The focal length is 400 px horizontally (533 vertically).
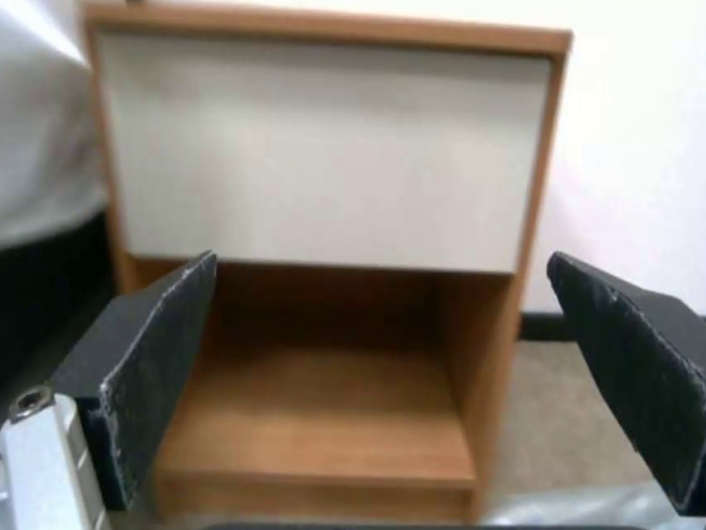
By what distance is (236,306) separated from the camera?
0.70m

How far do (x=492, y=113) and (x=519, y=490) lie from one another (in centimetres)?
42.0

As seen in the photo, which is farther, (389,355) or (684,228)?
(684,228)

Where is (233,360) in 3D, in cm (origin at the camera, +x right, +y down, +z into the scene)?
(-17.7, 10.6, 59.2)

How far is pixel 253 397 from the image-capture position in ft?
1.78

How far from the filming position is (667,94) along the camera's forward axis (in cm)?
65.5

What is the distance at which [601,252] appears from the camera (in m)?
0.75

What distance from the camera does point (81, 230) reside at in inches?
15.62

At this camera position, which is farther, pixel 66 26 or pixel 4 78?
pixel 66 26

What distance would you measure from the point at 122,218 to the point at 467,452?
0.43 metres

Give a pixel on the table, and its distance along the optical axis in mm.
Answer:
[319,147], 331 mm

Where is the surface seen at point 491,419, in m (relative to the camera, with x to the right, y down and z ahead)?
(0.152, 0.128, 0.444)

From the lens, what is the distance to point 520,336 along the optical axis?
806mm

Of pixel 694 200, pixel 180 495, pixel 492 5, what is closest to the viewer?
pixel 180 495

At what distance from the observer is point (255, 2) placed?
1.943ft

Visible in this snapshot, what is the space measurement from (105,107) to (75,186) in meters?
0.10

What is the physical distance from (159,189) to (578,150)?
0.66 meters

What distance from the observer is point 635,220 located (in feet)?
2.39
